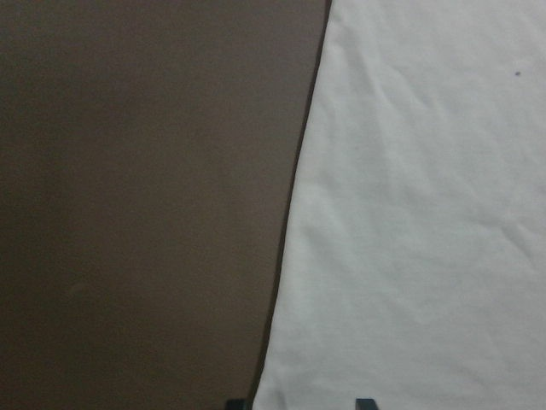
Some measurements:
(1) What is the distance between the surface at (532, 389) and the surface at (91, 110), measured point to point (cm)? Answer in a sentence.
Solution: The distance is about 22.7cm.
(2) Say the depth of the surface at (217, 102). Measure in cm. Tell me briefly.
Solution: Somewhere near 17.6cm.
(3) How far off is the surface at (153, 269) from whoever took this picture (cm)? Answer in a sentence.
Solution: It's roughly 16.2cm from the lens.
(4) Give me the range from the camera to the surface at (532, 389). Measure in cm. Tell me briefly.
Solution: 17.4cm from the camera.
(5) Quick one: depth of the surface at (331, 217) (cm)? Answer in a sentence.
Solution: It's about 17.4cm away.
